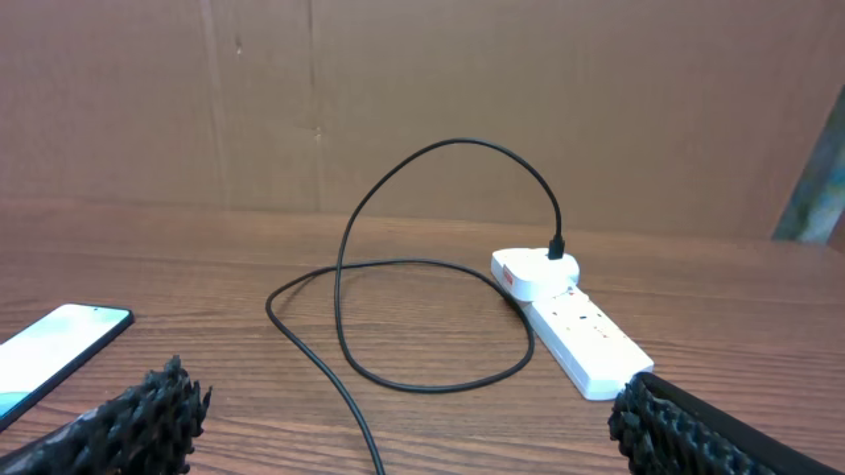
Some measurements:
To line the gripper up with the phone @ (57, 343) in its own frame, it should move 303mm left and 158mm down.
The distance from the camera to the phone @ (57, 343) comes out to 354mm.
